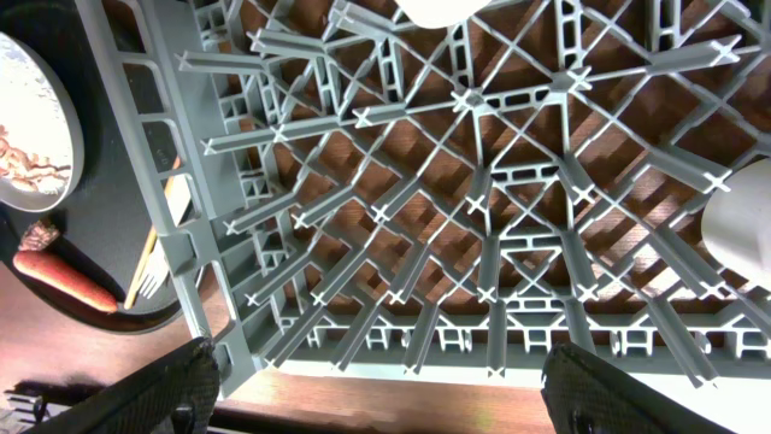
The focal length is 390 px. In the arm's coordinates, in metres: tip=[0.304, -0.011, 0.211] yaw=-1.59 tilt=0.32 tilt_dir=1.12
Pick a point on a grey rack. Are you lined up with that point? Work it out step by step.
Grey rack: at (482, 205)
Where the gripper would land: (467, 182)
Gap right in the image ≈ 0.015 m
Gap up in the image ≈ -0.001 m
Image right, in the arm's axes = (cos(yaw), sin(yaw)) = (cos(-1.59), sin(-1.59)) = (-0.019, -1.000)
Image up, in the arm's axes = (-sin(yaw), cos(yaw)) = (1.000, -0.019)
Move = gap right × image right + gap up × image up = 0.015 × (-0.019, -1.000) + (-0.001) × (1.000, -0.019) = (-0.001, -0.015) m
New position = tip + move = (0.304, -0.011) + (-0.001, -0.015) = (0.303, -0.026) m
Length of the move = √((-0.001)² + (-0.015)²) = 0.015 m
Lined up (within 0.02 m)? 0.015 < 0.02, so yes
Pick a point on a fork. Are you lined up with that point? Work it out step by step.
Fork: at (151, 277)
Where the gripper would land: (467, 182)
Gap right in the image ≈ -0.331 m
Gap up in the image ≈ -0.127 m
Image right, in the arm's axes = (cos(yaw), sin(yaw)) = (cos(-1.59), sin(-1.59)) = (-0.019, -1.000)
Image up, in the arm's axes = (-sin(yaw), cos(yaw)) = (1.000, -0.019)
Move = gap right × image right + gap up × image up = -0.331 × (-0.019, -1.000) + (-0.127) × (1.000, -0.019) = (-0.121, 0.333) m
New position = tip + move = (0.304, -0.011) + (-0.121, 0.333) = (0.183, 0.322) m
Length of the move = √((-0.121)² + 0.333²) = 0.354 m
Lined up (within 0.02 m)? 0.354 ≥ 0.02, so no
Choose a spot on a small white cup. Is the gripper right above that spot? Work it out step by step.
Small white cup: at (741, 235)
Where the gripper would land: (467, 182)
Gap right in the image ≈ 0.148 m
Gap up in the image ≈ -0.008 m
Image right, in the arm's axes = (cos(yaw), sin(yaw)) = (cos(-1.59), sin(-1.59)) = (-0.019, -1.000)
Image up, in the arm's axes = (-sin(yaw), cos(yaw)) = (1.000, -0.019)
Move = gap right × image right + gap up × image up = 0.148 × (-0.019, -1.000) + (-0.008) × (1.000, -0.019) = (-0.011, -0.148) m
New position = tip + move = (0.304, -0.011) + (-0.011, -0.148) = (0.293, -0.159) m
Length of the move = √((-0.011)² + (-0.148)²) = 0.148 m
Lined up (within 0.02 m)? 0.148 ≥ 0.02, so no
